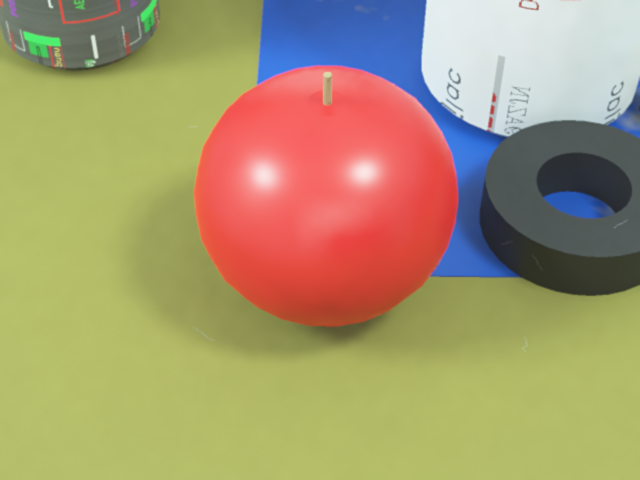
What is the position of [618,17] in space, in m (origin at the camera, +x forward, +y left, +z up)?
(0.388, -0.101, 0.075)

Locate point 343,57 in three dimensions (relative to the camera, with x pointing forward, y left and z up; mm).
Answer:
(464, -10, 74)

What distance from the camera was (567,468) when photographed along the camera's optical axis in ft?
1.093

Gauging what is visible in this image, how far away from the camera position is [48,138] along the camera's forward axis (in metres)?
0.430

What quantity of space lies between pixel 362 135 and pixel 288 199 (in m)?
0.028

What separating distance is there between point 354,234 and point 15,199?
0.487ft

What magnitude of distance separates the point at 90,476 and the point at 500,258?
0.152 meters

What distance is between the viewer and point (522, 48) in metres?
0.394

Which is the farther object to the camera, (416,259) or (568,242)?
(568,242)

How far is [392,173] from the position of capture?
321 millimetres

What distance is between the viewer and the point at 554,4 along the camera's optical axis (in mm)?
379

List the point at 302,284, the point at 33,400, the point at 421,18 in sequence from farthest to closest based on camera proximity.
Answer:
the point at 421,18 → the point at 33,400 → the point at 302,284

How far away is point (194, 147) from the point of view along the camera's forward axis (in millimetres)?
427

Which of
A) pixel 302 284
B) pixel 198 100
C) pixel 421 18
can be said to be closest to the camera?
pixel 302 284

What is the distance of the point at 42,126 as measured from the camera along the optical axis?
435mm

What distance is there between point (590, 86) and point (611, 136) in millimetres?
19

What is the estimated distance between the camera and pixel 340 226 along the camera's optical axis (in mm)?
317

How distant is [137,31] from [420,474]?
8.58 inches

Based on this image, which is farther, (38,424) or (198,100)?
(198,100)

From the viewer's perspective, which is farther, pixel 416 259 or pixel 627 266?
pixel 627 266

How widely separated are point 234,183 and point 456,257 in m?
0.098

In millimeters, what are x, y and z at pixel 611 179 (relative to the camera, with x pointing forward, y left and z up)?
(399, -101, 21)

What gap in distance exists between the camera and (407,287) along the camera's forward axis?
0.338 m
